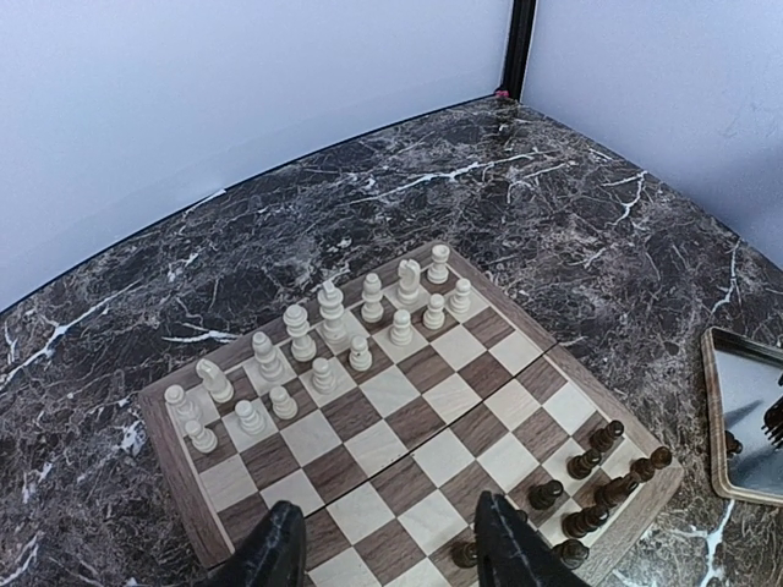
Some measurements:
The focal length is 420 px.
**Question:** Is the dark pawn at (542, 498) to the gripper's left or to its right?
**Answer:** right

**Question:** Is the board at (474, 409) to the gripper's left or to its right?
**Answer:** right

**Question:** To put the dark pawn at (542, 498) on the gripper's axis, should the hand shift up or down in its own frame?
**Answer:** down

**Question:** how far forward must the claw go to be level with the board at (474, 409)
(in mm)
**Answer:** approximately 150 millimeters

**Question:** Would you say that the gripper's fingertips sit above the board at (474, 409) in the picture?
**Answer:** no

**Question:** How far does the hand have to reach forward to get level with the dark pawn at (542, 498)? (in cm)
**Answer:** approximately 8.5 centimeters

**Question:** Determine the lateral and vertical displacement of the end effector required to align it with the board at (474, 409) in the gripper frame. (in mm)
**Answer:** right by 58 millimeters and down by 89 millimeters

